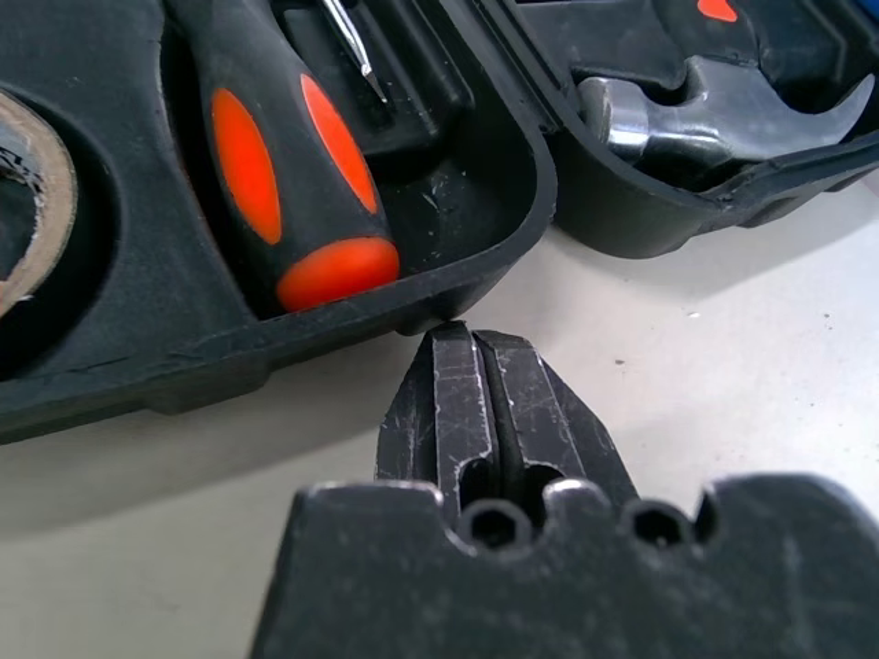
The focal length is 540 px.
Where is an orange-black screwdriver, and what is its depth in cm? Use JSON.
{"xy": [304, 199], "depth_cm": 9.2}
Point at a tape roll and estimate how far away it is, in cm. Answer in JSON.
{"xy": [35, 158], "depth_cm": 8.3}
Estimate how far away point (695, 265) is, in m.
0.145
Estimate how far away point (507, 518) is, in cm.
5.6
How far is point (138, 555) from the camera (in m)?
0.089
